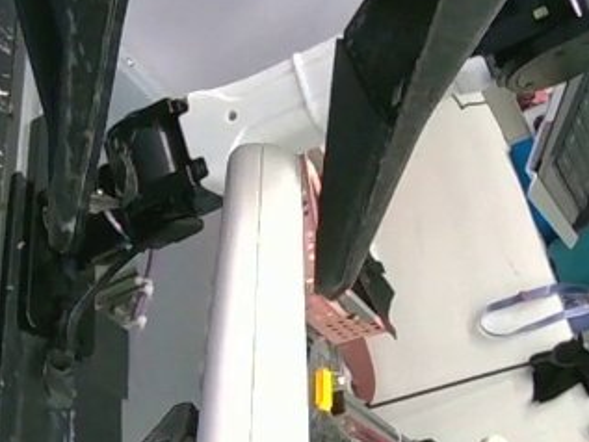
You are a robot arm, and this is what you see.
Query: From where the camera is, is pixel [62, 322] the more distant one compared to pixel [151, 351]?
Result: No
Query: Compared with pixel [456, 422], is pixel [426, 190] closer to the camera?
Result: No
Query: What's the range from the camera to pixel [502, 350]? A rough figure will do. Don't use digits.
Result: Two hundred fifty-three centimetres
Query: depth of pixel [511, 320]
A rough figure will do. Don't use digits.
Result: Two hundred fifty-six centimetres
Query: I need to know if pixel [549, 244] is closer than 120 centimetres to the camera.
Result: No
